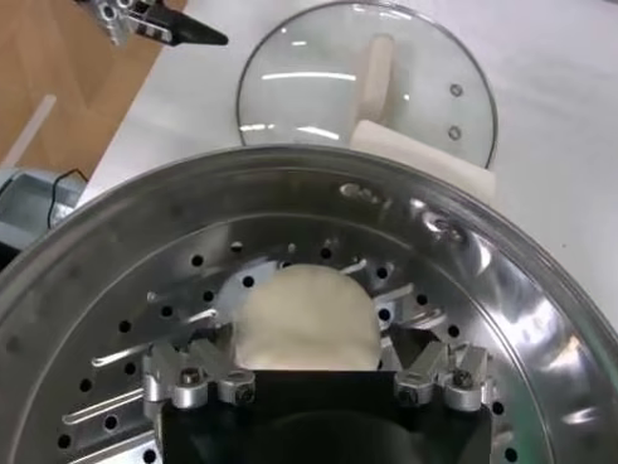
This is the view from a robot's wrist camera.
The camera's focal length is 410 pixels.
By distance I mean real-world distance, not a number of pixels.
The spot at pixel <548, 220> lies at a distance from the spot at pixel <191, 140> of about 37.9 cm.
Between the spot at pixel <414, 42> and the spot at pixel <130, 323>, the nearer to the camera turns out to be the spot at pixel <130, 323>.
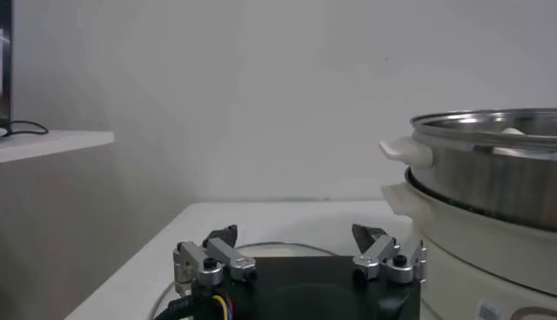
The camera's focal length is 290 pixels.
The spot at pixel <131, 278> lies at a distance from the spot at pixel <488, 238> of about 45.9 cm.
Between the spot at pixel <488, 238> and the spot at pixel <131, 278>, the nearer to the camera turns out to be the spot at pixel <488, 238>.
